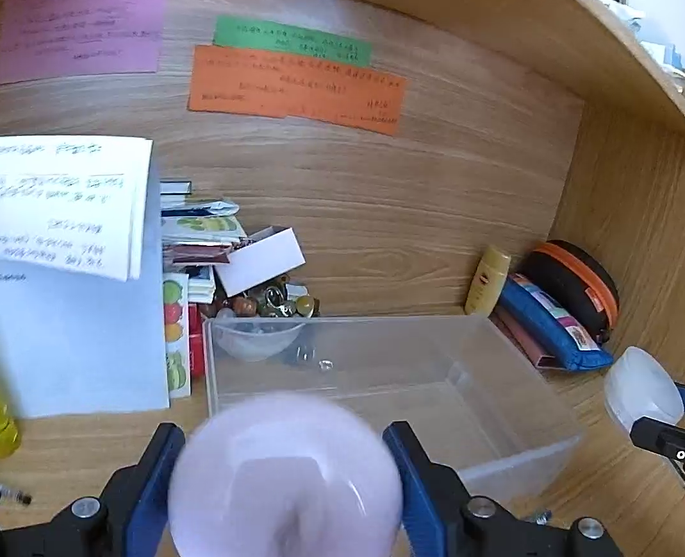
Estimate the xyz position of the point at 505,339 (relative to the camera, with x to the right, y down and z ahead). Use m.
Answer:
(0.148, 0.051, 0.333)

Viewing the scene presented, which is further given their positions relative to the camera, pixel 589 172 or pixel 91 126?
pixel 589 172

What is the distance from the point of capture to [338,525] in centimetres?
7.6

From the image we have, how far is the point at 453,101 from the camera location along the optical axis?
0.406 metres

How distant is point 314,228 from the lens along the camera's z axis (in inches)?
16.16

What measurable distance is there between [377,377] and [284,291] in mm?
120

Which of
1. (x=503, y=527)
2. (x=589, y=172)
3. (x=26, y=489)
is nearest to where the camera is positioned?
(x=503, y=527)

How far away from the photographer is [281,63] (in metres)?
0.318

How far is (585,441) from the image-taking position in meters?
0.346

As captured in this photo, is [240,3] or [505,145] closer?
[240,3]

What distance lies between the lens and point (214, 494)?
0.076 meters

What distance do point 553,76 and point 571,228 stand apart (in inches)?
8.97

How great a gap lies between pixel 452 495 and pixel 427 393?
299mm

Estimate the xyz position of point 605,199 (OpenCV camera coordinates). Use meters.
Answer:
(0.381, -0.124, 0.470)

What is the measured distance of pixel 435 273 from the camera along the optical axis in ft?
1.681

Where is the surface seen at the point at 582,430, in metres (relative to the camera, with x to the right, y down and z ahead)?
(0.186, 0.105, 0.242)

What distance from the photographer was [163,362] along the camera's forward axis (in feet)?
0.862

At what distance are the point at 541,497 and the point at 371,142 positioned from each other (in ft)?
1.217

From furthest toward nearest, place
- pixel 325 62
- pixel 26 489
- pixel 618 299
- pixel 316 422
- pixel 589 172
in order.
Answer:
pixel 589 172 > pixel 618 299 > pixel 325 62 > pixel 26 489 > pixel 316 422

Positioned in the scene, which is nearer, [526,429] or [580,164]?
[526,429]

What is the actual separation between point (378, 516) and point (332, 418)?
27mm

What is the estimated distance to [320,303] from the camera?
1.488ft

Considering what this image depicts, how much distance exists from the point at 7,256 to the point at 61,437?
0.150m
